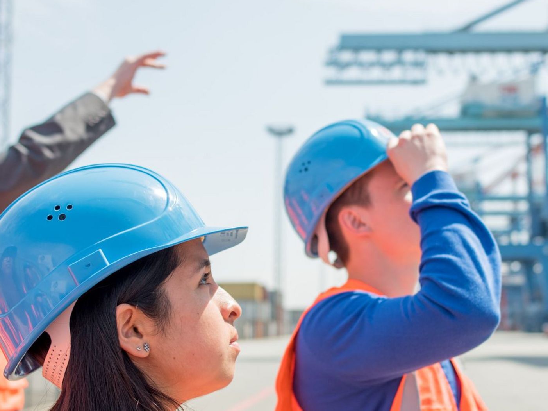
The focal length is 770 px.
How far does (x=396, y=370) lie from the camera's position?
1.70m

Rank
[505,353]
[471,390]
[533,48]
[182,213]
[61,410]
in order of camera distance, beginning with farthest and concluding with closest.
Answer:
[533,48]
[505,353]
[471,390]
[182,213]
[61,410]

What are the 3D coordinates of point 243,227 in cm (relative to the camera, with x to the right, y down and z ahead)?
(-7, 5, 173)

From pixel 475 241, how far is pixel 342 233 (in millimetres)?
562

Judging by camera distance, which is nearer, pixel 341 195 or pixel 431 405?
pixel 431 405

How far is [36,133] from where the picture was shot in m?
2.24

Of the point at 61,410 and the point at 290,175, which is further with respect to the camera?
the point at 290,175

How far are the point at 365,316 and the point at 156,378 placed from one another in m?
0.53

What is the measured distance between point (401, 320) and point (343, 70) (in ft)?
114

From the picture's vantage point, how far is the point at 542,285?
5721 centimetres

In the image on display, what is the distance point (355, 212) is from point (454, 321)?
0.60 m

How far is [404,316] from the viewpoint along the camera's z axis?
1.66 metres

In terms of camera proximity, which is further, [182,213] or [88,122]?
[88,122]

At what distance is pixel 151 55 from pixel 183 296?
1.30 meters

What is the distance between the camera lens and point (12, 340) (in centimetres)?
152

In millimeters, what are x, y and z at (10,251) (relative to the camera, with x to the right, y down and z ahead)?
(-508, 88, 1488)

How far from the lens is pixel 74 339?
1416mm

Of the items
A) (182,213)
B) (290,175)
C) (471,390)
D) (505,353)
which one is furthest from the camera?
(505,353)

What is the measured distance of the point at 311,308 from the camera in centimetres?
199

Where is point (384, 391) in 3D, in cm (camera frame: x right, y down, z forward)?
(26, 44, 184)

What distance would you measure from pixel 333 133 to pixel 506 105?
5018cm

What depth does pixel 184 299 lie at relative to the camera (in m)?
1.50

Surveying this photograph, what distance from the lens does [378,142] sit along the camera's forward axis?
2140mm
